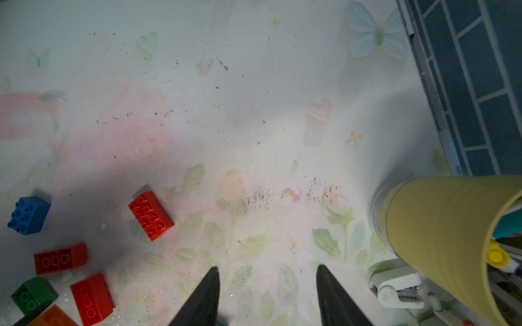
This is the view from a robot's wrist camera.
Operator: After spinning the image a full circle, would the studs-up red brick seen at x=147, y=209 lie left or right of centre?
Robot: Left
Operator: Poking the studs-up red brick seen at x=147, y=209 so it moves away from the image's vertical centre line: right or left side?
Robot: Right
